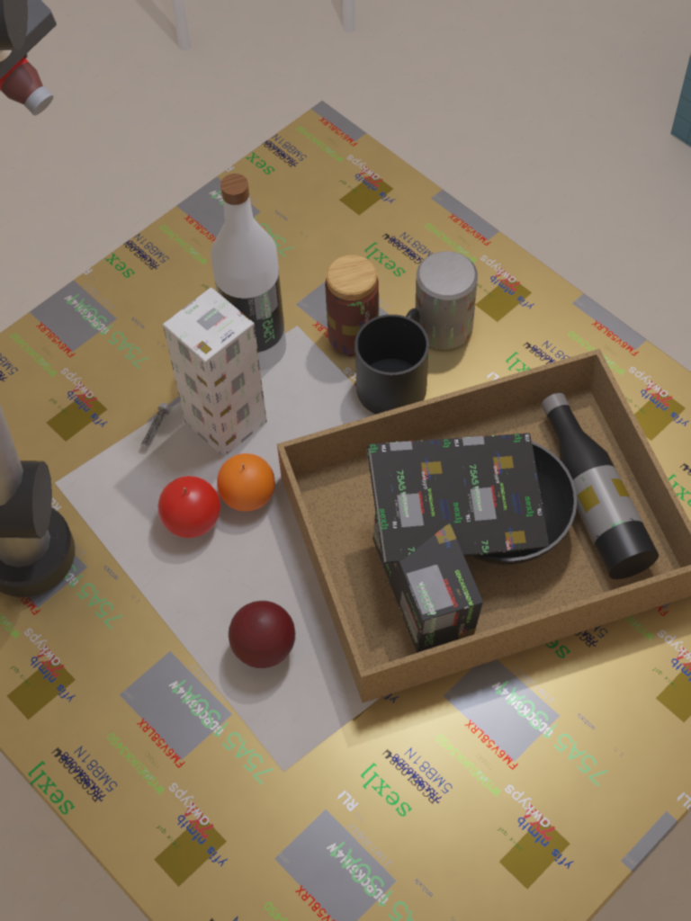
What is the distance between the camera and the bottle seen at (249, 271) (m)? Answer in JSON.
Answer: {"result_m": 1.57}
Estimate the distance from the camera to the mug seen at (391, 353). Report lengths in m. Answer in JSON.
Answer: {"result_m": 1.72}
Give me the depth of the jar seen at (350, 299). Report lengths in m. Answer in JSON.
Answer: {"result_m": 1.64}
